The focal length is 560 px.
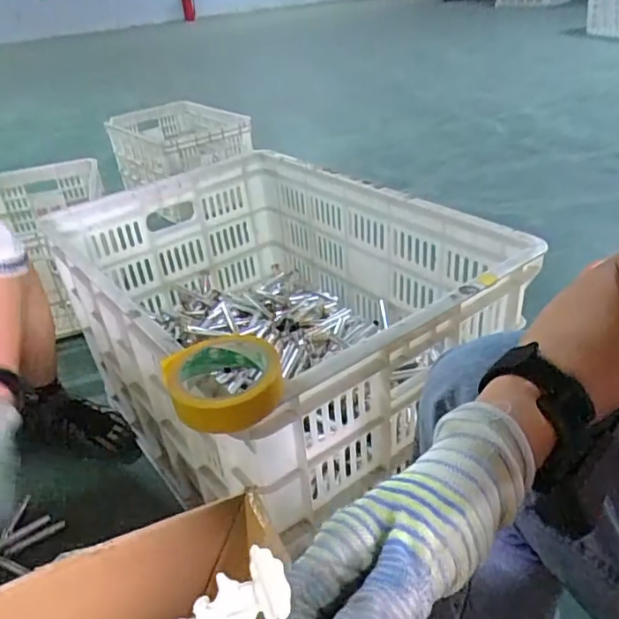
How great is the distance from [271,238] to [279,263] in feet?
0.209

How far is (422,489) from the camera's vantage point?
0.835 feet

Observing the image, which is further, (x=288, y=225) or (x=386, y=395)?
(x=288, y=225)

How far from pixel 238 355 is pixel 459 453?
302mm

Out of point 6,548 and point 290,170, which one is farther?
point 290,170

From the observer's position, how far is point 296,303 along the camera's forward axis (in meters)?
1.082

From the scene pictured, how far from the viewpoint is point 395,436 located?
71.2 cm

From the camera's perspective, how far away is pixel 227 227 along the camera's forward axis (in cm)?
114.3

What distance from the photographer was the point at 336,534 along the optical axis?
24.5cm

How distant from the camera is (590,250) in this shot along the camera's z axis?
1.507 metres

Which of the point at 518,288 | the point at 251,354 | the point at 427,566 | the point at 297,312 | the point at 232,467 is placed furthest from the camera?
the point at 297,312

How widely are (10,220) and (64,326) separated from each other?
1.467 feet

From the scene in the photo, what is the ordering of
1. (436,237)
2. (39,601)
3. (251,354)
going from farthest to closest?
(436,237)
(251,354)
(39,601)

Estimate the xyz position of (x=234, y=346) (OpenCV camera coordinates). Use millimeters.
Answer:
(-72, 36, 534)

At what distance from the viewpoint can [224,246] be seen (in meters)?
1.167

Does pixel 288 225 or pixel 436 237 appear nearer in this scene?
pixel 436 237

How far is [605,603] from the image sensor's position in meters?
0.391

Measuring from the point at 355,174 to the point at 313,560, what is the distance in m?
1.888

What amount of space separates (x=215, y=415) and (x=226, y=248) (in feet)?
2.443

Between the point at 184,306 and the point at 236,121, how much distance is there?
0.898 m

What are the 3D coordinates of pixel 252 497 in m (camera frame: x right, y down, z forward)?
(-0.045, 0.149, 0.441)

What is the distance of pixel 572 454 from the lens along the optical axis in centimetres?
33.2

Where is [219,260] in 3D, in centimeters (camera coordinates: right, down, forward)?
(-19.1, -10.4, 118.3)
